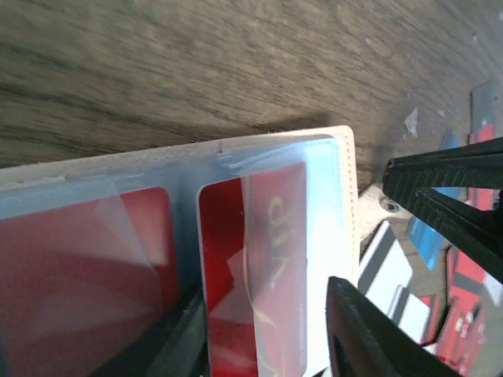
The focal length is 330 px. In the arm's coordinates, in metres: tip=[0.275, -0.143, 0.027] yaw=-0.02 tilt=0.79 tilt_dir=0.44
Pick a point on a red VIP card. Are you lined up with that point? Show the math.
Red VIP card: pixel (89, 273)
Spot straight below the gripper: (265, 295)
Offset right in the picture: about -0.045 m
Offset up in the picture: about 0.019 m
Picture right, in the arm's axes = (cos(yaw), sin(yaw)) = (cos(-0.02), sin(-0.02)) = (1.000, -0.020)
Picture up, in the arm's axes = (-sin(yaw), cos(yaw)) = (0.020, 1.000)
Move = offset right * picture right + offset up * picture up = -0.045 * (1.000, -0.020) + 0.019 * (0.020, 1.000) = (-0.045, 0.020) m
Target = tip + move = (0.275, -0.143) + (-0.045, 0.020) = (0.230, -0.123) m
Distance to move = sqrt((-0.045)^2 + 0.020^2) = 0.049 m
Lined up (within 0.02 m)? 0.049 >= 0.02, so no
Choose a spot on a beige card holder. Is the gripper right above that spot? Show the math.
Beige card holder: pixel (42, 173)
Spot straight below the gripper: (265, 295)
Offset right in the picture: about -0.051 m
Offset up in the picture: about 0.039 m
Picture right, in the arm's axes = (cos(yaw), sin(yaw)) = (cos(-0.02), sin(-0.02)) = (1.000, -0.020)
Picture up, in the arm's axes = (-sin(yaw), cos(yaw)) = (0.020, 1.000)
Move = offset right * picture right + offset up * picture up = -0.051 * (1.000, -0.020) + 0.039 * (0.020, 1.000) = (-0.050, 0.040) m
Target = tip + move = (0.275, -0.143) + (-0.050, 0.040) = (0.225, -0.103) m
Distance to move = sqrt((-0.050)^2 + 0.040^2) = 0.064 m
Lined up (within 0.02 m)? 0.064 >= 0.02, so no
